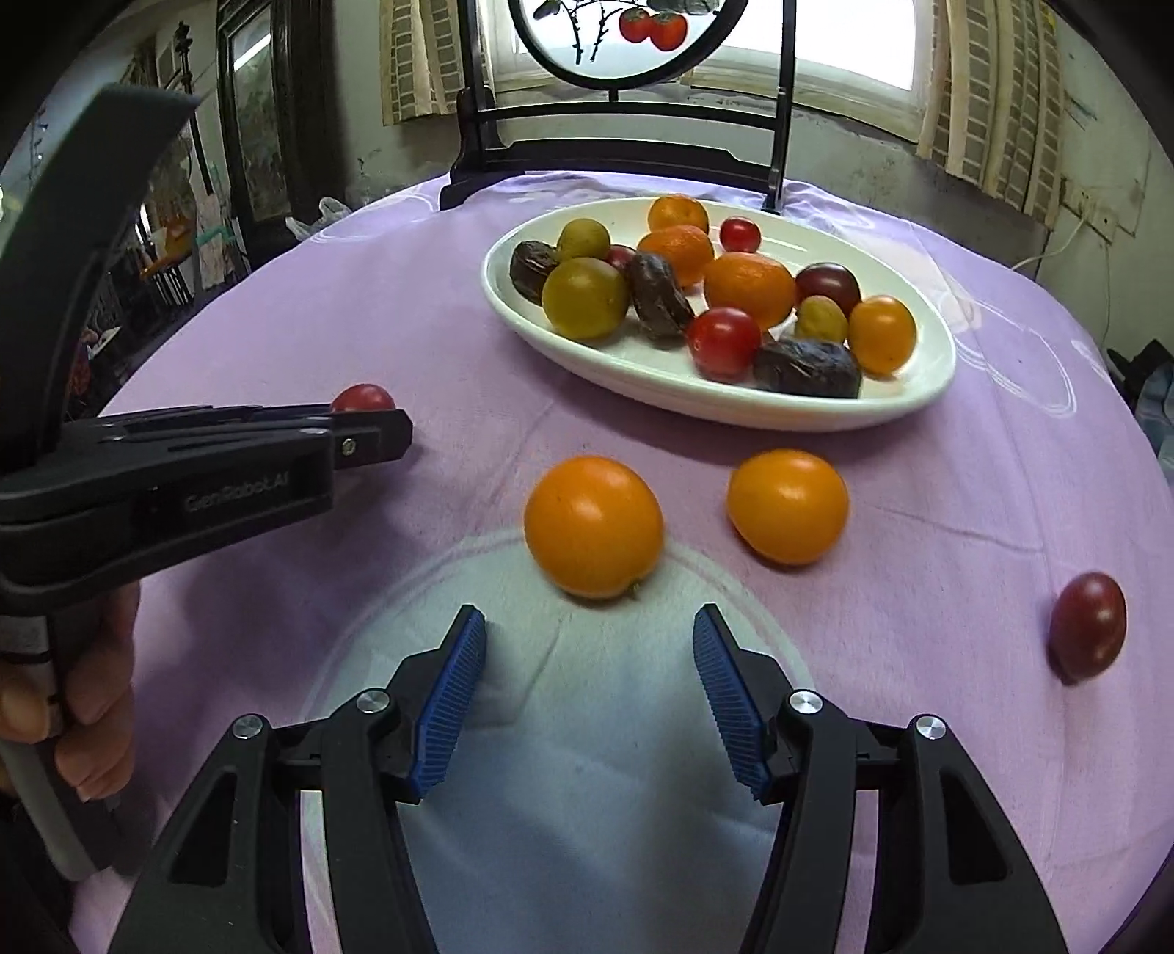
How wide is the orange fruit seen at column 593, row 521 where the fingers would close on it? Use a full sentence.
From the image, the width of the orange fruit seen at column 593, row 521 is estimated at 3.6 cm.

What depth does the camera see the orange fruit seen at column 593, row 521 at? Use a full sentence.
Along the camera's viewing axis, the orange fruit seen at column 593, row 521 is 11.5 cm out.

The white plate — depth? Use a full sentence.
The white plate appears at a camera distance of 13.8 cm.

